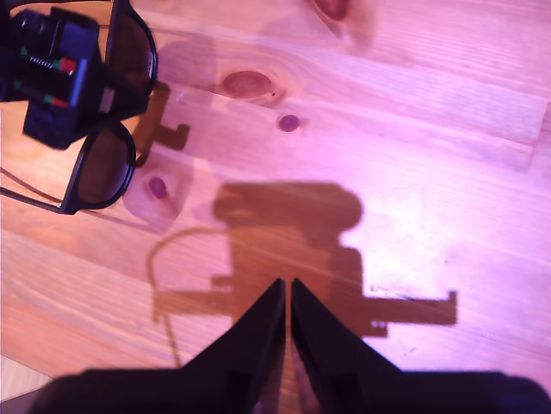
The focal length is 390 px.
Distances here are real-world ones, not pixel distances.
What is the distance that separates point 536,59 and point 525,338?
0.544 feet

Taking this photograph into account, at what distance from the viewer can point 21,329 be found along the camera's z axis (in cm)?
28.3

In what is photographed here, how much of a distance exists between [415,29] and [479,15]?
0.040 m

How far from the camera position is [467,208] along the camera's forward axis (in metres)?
0.237

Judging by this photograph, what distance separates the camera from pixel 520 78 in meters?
0.238

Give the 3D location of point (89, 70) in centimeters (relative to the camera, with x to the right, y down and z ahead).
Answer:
(-8.4, -6.1, 17.2)

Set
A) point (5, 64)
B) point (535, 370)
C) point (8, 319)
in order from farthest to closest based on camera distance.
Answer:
point (8, 319) → point (535, 370) → point (5, 64)

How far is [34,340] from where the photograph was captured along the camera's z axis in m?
0.281

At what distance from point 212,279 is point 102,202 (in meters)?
0.090

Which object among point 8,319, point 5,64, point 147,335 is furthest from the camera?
point 8,319

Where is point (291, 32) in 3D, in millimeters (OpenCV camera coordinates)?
(7, -120, 266)

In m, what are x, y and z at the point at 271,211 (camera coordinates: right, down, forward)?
(-0.006, 0.002, 0.258)

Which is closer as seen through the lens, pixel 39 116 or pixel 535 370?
pixel 39 116

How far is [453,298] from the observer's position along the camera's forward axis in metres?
0.234

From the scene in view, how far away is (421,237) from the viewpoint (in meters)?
0.240

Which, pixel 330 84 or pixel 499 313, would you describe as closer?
pixel 499 313

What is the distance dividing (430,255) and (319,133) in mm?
104

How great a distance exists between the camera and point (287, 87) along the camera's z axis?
263 mm

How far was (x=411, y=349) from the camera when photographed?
0.235 m

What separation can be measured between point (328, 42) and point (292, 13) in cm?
3.3

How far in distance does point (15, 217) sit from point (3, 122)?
7.6cm

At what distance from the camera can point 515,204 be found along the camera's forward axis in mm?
232

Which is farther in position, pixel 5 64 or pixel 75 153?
pixel 75 153
